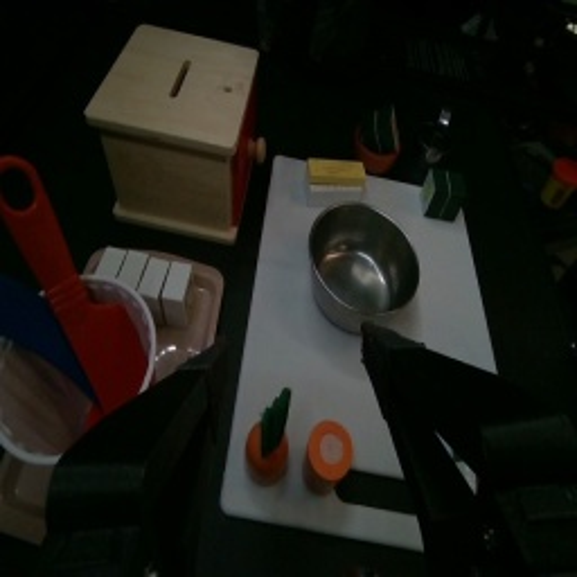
the spot at pixel (309, 318) distance from lens ... 37.8 centimetres.
spatial distance the spot at pixel (472, 237) to the spot at pixel (323, 397) ... 27.4 centimetres.
3D distance between the spot at pixel (237, 438) and the spot at pixel (309, 318) ... 12.0 centimetres.
nearest to cam (the spot at pixel (472, 237)|the spot at pixel (185, 122)) ... The spot at pixel (185, 122).
straight-line distance the spot at pixel (185, 122) to the spot at pixel (12, 269) ... 22.0 centimetres.
the spot at pixel (12, 269) camera depth ... 37.0 centimetres.
